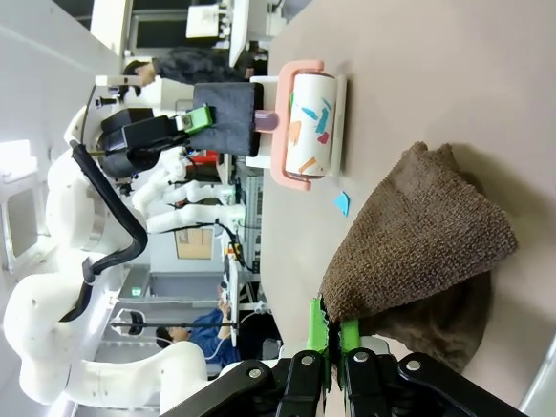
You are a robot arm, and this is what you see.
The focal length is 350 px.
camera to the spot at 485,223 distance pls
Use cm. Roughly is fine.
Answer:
12 cm
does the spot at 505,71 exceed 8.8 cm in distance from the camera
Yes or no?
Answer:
Yes
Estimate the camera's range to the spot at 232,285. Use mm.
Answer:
2300 mm
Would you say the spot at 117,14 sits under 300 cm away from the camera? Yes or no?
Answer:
No
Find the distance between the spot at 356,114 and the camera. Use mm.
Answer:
326 mm
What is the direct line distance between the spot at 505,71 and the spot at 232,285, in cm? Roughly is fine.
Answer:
228 cm
